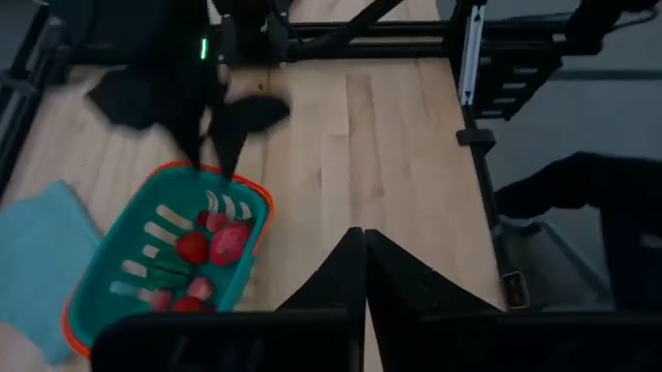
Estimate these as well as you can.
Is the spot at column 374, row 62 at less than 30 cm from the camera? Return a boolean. False
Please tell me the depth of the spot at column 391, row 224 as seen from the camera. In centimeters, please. Roughly 48.9 cm
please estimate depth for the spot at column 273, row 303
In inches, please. Roughly 17.3 in
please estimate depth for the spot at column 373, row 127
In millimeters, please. Roughly 561 mm
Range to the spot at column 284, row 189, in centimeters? Roughly 50.8 cm
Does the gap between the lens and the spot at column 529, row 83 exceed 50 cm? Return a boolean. True
